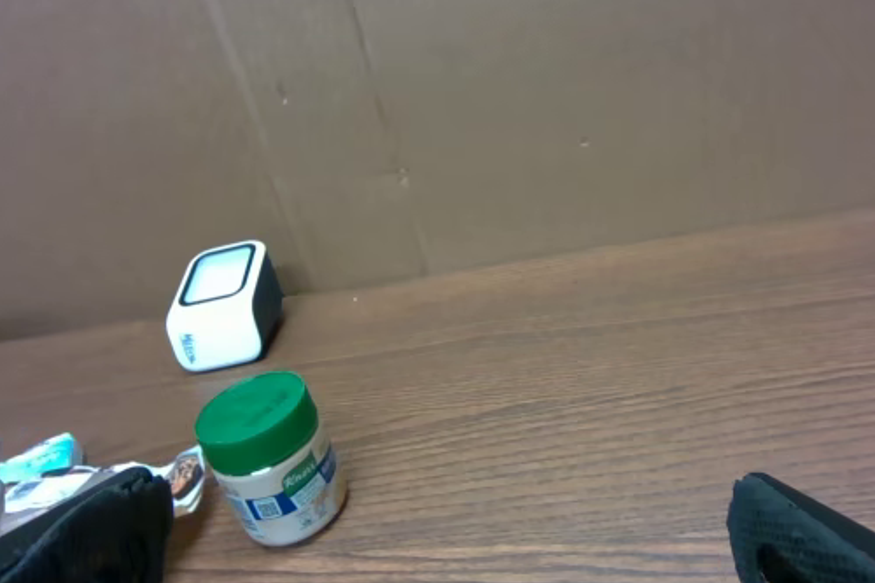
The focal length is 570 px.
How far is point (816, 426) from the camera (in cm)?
32.5
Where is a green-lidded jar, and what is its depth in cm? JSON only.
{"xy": [261, 433], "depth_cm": 30.3}
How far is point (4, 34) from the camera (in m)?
0.602
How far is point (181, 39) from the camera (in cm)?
57.5
